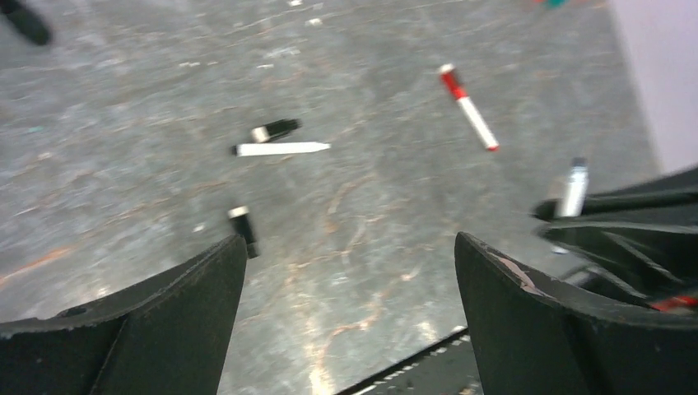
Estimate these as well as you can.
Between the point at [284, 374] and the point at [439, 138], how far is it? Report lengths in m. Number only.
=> 0.273
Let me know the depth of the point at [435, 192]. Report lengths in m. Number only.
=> 0.371
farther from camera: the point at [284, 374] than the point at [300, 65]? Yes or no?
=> no
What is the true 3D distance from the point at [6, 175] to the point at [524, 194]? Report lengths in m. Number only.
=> 0.475
